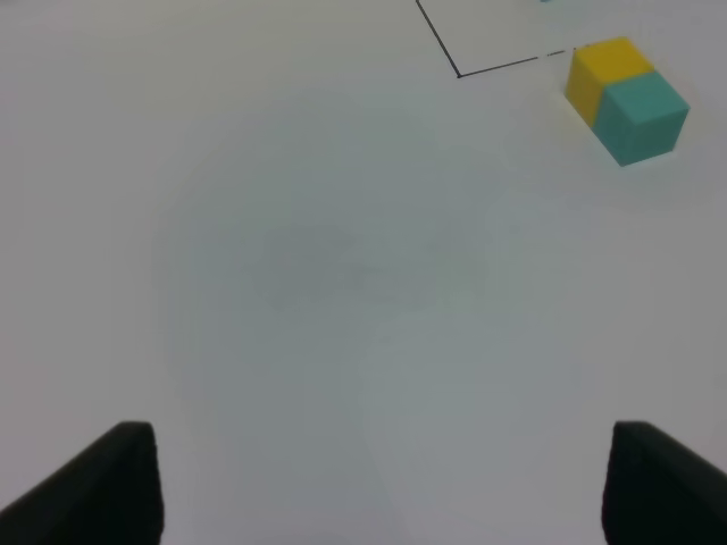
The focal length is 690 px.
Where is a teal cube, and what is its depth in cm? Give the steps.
Position in the image: (642, 112)
Opposite edges: (629, 80), (653, 156)
Size in pixels = sqrt((653 - 629)^2 + (156 - 80)^2) = 80 px
Physical size ≈ 4.2 cm
Depth = focal length * physical size / size in pixels = 690 * 4.2 / 80 = 36.2 cm
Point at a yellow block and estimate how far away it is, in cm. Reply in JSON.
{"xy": [611, 61], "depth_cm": 38.5}
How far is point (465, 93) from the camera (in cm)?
42.3
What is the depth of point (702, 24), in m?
0.453
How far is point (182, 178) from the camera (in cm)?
39.1
